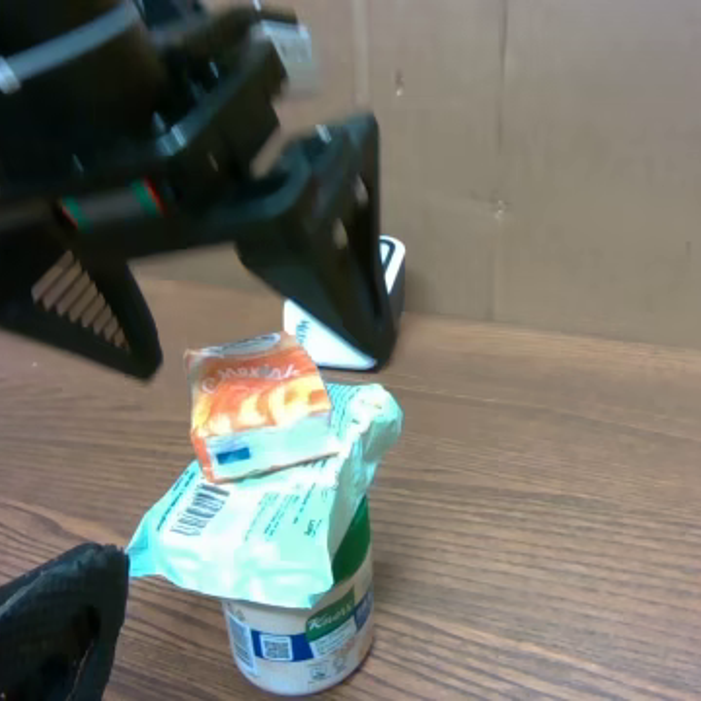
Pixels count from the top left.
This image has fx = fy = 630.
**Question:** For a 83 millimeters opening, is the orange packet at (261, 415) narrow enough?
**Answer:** yes

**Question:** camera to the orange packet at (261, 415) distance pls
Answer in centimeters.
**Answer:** 24.1 centimeters from the camera.

